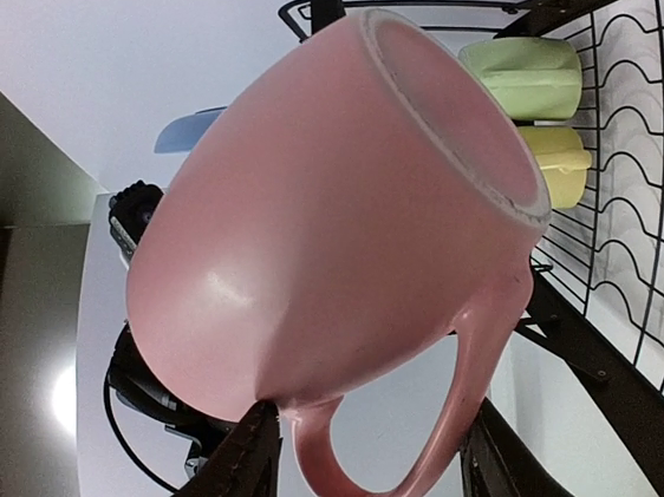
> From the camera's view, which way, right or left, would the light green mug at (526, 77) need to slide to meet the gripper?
Left
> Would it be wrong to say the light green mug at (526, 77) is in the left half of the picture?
Yes
